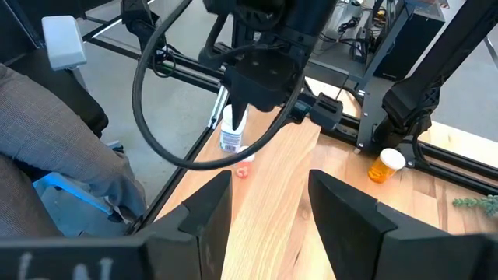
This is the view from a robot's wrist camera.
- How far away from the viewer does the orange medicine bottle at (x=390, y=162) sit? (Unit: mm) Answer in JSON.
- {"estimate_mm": 477}
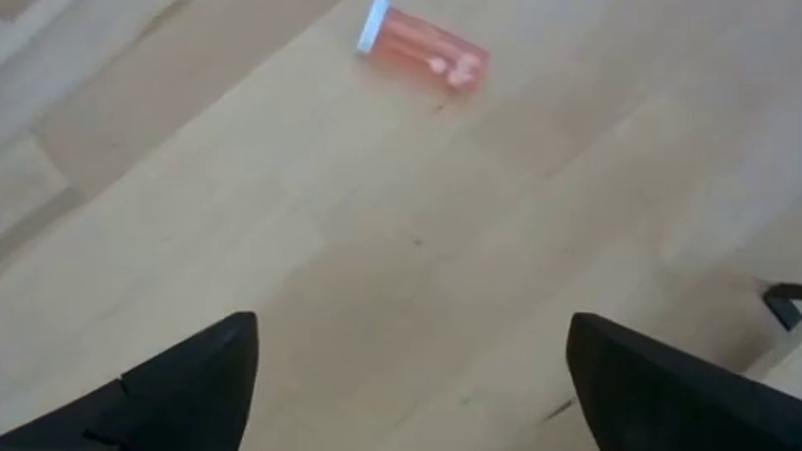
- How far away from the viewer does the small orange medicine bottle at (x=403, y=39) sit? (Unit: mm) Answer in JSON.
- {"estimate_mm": 279}
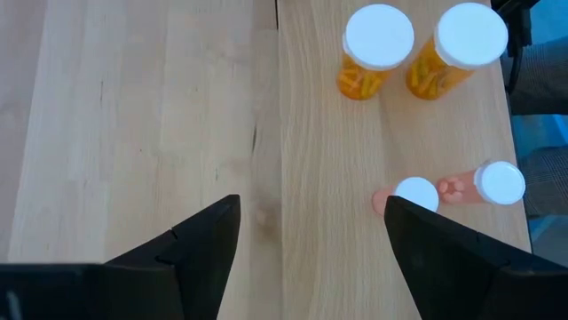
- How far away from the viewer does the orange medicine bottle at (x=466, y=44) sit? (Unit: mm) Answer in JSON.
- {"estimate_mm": 184}
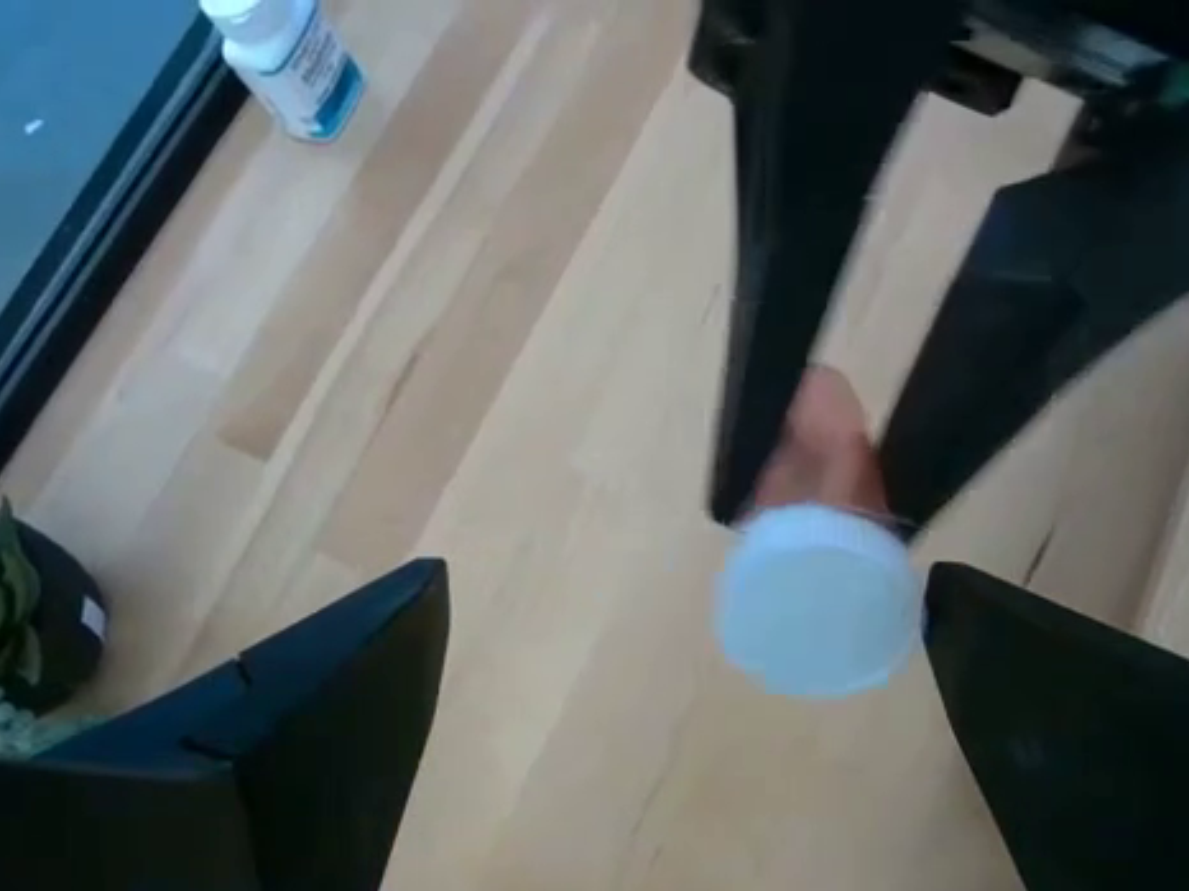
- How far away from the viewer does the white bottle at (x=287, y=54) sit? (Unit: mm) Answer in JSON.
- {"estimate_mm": 413}
